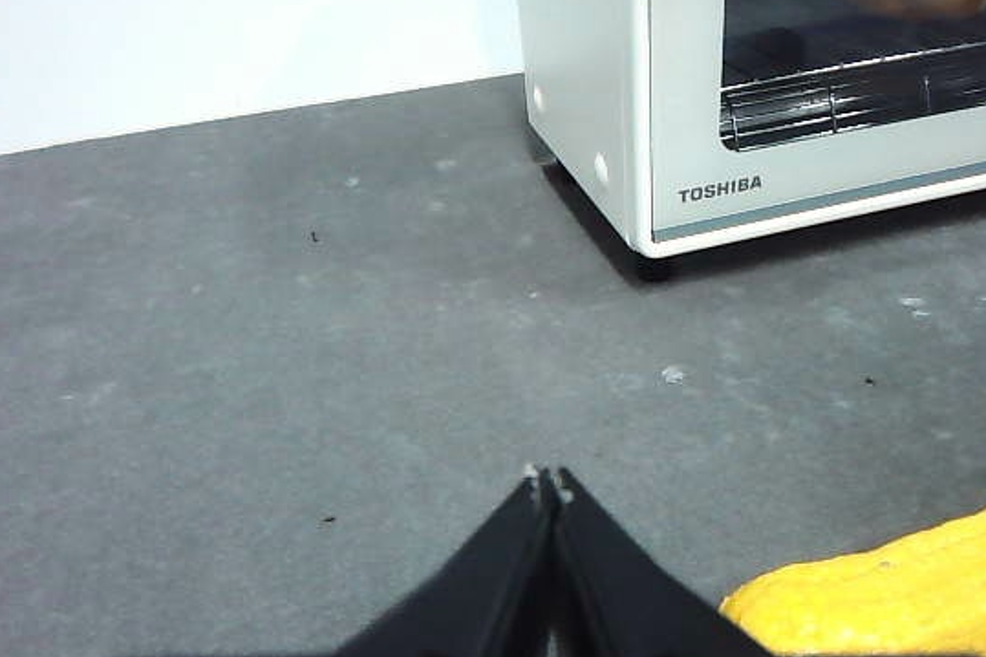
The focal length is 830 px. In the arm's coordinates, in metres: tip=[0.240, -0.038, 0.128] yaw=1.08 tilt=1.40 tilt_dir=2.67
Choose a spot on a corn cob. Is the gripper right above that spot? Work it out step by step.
Corn cob: at (948, 581)
Going straight down, the gripper lands: below the picture
Gap right in the picture ≈ 0.090 m
Gap up in the picture ≈ 0.053 m
Picture right, in the arm's axes = (cos(yaw), sin(yaw)) = (cos(1.08), sin(1.08)) = (0.471, 0.882)
Picture up, in the arm's axes = (-sin(yaw), cos(yaw)) = (-0.882, 0.471)
Move = gap right · picture right + gap up · picture up = 0.090 · (0.471, 0.882) + 0.053 · (-0.882, 0.471) = (-0.004, 0.104) m
Goal = tip + move = (0.240, -0.038) + (-0.004, 0.104) = (0.236, 0.066) m
Length of the move = √((-0.004)² + 0.104²) = 0.104 m
Lined up (within 0.02 m)? 0.104 ≥ 0.02, so no
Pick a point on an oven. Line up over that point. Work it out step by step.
Oven: at (591, 53)
Going straight down, the gripper lands: below the picture
Gap right in the picture ≈ 0.019 m
Gap up in the picture ≈ 0.308 m
Picture right, in the arm's axes = (cos(yaw), sin(yaw)) = (cos(1.08), sin(1.08)) = (0.471, 0.882)
Picture up, in the arm's axes = (-sin(yaw), cos(yaw)) = (-0.882, 0.471)
Move = gap right · picture right + gap up · picture up = 0.019 · (0.471, 0.882) + 0.308 · (-0.882, 0.471) = (-0.263, 0.162) m
Goal = tip + move = (0.240, -0.038) + (-0.263, 0.162) = (-0.023, 0.124) m
Length of the move = √((-0.263)² + 0.162²) = 0.309 m
Lined up before the move (within 0.02 m)? 0.309 ≥ 0.02, so no
